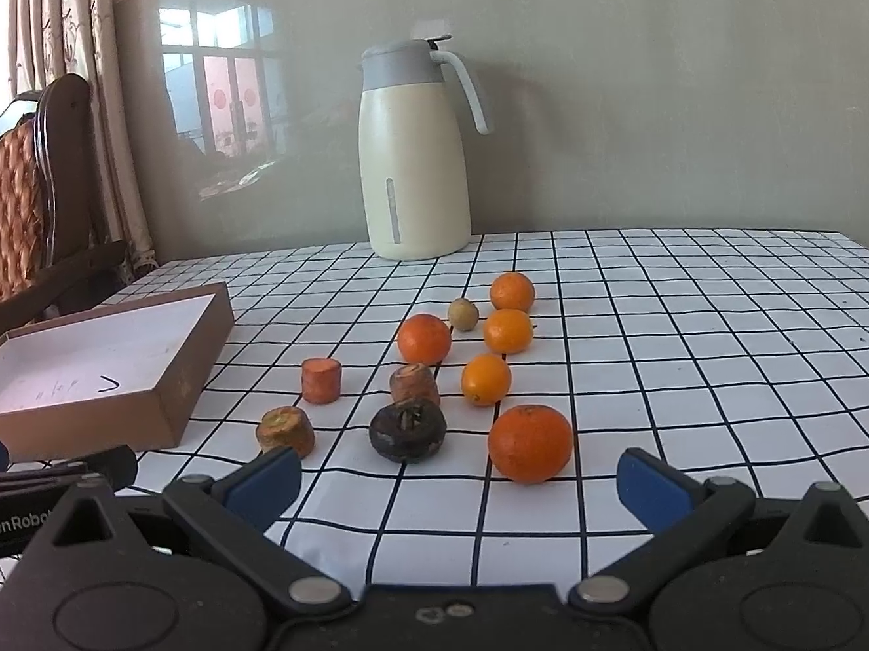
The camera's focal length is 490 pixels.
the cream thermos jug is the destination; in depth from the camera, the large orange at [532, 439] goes farther
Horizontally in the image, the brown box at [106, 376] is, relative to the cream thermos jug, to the left.
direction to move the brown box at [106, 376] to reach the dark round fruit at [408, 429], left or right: right
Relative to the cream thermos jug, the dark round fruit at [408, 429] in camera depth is closer.
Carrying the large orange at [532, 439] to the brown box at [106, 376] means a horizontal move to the left in the frame.
